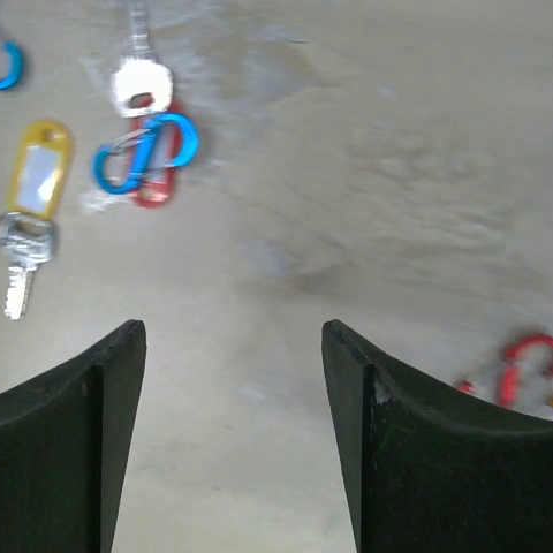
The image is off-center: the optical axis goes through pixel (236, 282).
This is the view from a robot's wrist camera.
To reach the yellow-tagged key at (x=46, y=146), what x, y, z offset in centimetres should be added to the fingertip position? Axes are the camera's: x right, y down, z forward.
(-8.5, -7.7, 5.3)
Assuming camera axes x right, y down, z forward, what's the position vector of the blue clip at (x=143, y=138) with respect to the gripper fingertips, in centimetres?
(-3.9, -7.7, 4.2)
